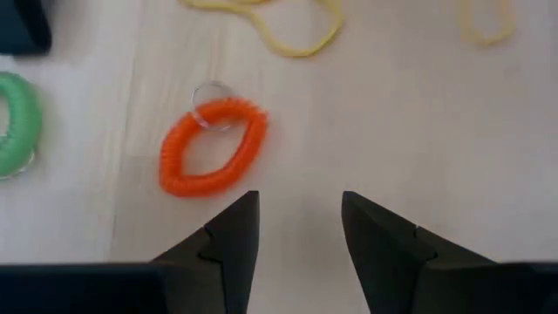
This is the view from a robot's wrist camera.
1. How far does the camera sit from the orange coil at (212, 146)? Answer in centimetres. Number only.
14.3
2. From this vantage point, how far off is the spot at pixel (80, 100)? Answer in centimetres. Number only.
14.3
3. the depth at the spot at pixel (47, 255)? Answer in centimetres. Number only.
13.1
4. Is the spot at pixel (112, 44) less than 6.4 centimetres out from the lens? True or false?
False
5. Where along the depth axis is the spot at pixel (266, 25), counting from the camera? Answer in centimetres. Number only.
15.5
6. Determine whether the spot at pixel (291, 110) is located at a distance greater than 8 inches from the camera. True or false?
False
